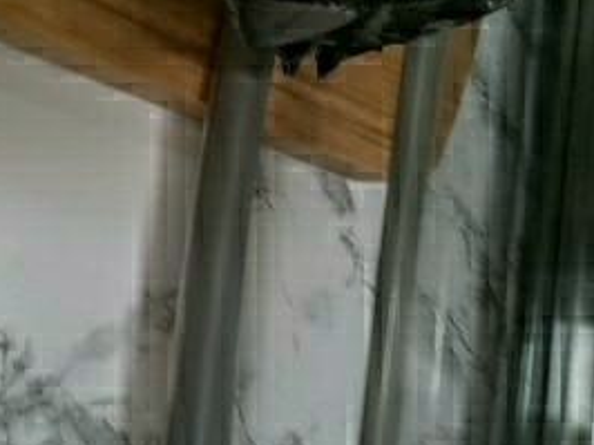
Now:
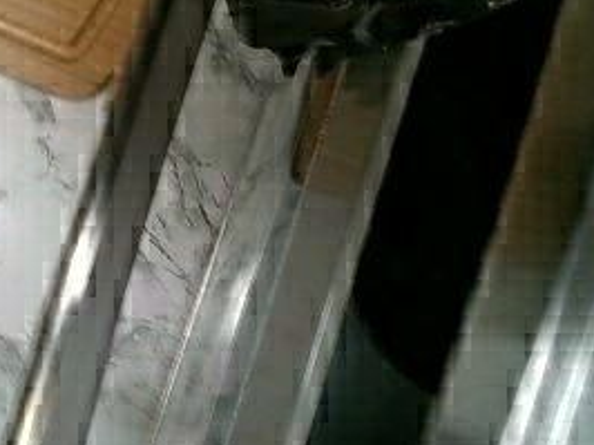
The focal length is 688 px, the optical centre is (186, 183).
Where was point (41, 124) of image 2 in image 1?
[342, 215]
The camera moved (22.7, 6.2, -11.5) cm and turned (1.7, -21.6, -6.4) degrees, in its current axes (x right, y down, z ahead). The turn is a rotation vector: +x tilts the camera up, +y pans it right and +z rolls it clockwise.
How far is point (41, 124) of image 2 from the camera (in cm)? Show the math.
In image 1: (342, 215)
Lens distortion: small
Corrected for the turn = (342, 215) rotated by (-1.7, 21.6, 6.4) degrees = (650, 280)
Disparity in x = 650 - 41 = 609 px
Pixels from centre = 650 - 186 = 464 px
Depth = (focal length * move right - pixels from centre * move ahead) / disparity = (688 * 22.7 - 464 * (-11.5)) / 609 = (15617.6 - (-5336)) / 609 = 20953.6 / 609 = 34.4 cm
